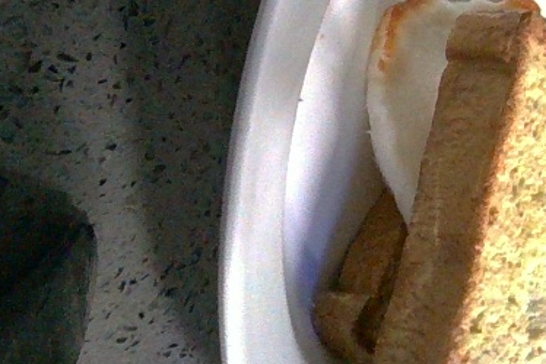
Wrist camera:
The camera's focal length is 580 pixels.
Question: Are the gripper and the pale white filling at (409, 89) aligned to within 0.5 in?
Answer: No

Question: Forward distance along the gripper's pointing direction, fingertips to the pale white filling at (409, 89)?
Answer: 5.6 cm

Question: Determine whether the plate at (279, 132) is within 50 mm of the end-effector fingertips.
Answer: Yes

